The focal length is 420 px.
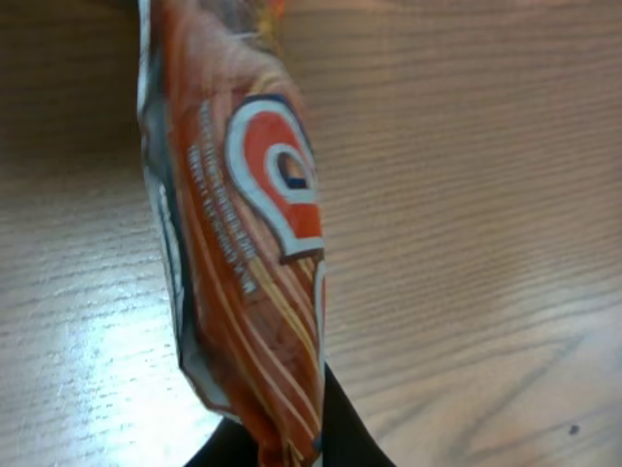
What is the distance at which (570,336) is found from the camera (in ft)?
0.843

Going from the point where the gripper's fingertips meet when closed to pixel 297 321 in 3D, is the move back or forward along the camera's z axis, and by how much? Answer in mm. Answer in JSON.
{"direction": "back", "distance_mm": 25}

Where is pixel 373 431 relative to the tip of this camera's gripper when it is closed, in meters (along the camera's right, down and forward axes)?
(0.037, 0.063, 0.113)

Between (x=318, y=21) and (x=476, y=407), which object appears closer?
(x=318, y=21)

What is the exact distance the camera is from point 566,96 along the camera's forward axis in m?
0.207

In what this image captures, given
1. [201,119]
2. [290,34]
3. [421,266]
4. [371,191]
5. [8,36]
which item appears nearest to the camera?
[201,119]

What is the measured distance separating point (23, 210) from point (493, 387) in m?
0.239

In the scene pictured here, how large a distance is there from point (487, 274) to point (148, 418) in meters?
0.168

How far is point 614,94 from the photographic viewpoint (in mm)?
221

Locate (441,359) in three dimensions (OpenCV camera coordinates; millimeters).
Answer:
(65, 64, 215)

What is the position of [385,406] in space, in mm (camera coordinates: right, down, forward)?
(36, 84, 206)

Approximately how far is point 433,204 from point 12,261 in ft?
0.528

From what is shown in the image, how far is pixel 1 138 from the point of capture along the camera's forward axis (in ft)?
0.378

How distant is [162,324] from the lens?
0.489ft

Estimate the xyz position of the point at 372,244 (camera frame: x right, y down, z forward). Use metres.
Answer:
(0.026, 0.005, 0.180)

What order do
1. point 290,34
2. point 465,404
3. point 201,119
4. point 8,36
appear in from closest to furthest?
point 201,119
point 8,36
point 290,34
point 465,404

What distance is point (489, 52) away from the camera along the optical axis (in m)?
0.181

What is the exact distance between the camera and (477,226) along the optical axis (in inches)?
8.00

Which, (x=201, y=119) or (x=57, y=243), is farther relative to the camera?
(x=57, y=243)

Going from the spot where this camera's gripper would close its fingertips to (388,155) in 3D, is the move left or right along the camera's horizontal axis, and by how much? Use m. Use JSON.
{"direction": "right", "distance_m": 0.037}

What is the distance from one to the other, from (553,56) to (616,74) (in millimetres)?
47

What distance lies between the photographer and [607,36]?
209 millimetres

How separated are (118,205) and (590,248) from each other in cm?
24.6

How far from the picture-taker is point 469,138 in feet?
0.617

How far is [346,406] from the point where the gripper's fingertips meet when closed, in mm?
26

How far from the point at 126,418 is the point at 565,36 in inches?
9.74

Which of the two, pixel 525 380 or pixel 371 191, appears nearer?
pixel 371 191
